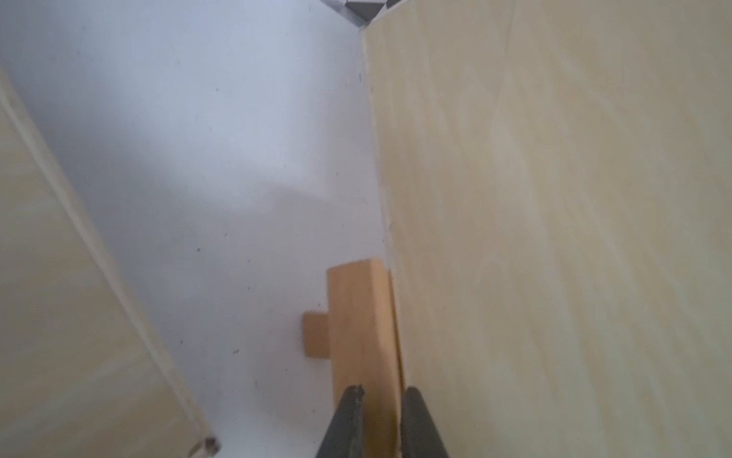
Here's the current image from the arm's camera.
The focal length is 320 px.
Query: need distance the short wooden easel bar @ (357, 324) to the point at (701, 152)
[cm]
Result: 9.8cm
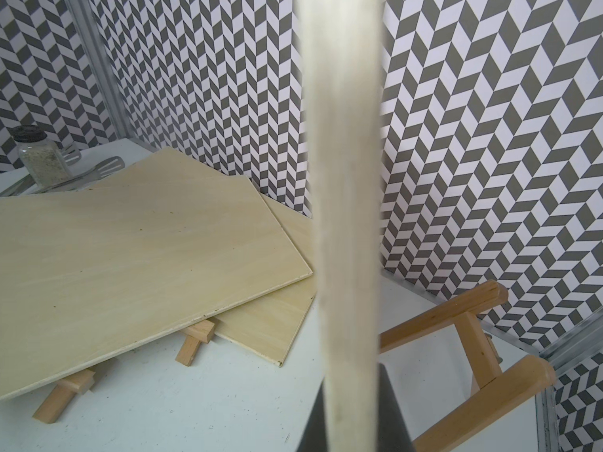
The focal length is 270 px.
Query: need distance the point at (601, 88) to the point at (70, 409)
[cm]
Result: 73.2cm
